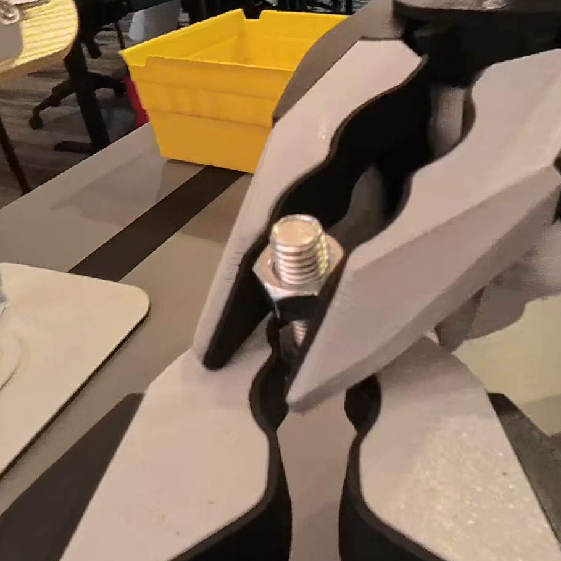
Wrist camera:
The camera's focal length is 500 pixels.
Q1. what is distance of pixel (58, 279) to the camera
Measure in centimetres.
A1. Estimated at 39.4 centimetres.

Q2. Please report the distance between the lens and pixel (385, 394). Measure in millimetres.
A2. Somewhere near 91 millimetres.

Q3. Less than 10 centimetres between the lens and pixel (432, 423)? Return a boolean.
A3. True

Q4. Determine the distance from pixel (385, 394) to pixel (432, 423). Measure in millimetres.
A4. That's roughly 11 millimetres.

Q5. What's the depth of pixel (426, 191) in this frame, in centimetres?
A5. Approximately 9.5 centimetres.

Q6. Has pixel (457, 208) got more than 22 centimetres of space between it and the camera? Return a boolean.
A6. False

